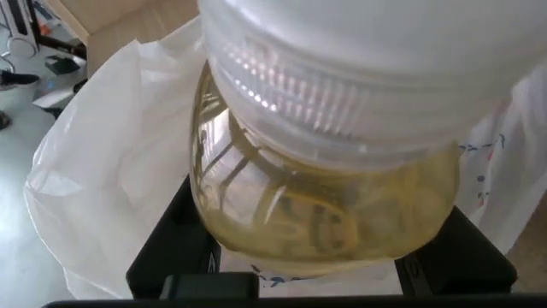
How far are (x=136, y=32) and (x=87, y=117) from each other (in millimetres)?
402

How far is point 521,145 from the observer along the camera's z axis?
177 millimetres

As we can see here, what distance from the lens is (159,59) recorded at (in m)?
0.218

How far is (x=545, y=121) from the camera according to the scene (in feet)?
0.562

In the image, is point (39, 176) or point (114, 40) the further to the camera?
point (114, 40)

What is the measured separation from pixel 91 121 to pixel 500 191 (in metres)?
0.251

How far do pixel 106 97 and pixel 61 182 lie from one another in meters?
0.061

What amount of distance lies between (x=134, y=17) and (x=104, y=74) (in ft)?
1.399

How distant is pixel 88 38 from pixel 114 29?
51mm

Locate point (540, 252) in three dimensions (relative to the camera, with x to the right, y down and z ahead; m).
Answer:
(0.172, 0.065, 0.177)

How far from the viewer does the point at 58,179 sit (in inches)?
5.36

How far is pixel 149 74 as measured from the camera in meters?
0.209

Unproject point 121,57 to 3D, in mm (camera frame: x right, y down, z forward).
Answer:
(-104, -65, 192)

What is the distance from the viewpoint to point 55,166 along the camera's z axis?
0.446 ft

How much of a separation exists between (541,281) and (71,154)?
0.922ft

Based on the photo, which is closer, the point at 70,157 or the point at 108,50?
the point at 70,157

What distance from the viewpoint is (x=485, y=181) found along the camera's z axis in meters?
0.179

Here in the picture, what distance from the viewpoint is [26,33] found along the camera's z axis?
1.165 metres

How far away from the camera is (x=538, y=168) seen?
16.8 centimetres

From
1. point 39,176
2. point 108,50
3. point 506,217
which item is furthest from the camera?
point 108,50

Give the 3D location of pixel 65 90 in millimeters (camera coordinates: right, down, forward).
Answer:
(-960, -286, 1285)

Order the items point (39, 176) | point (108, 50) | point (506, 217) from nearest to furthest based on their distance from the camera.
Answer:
point (39, 176) → point (506, 217) → point (108, 50)
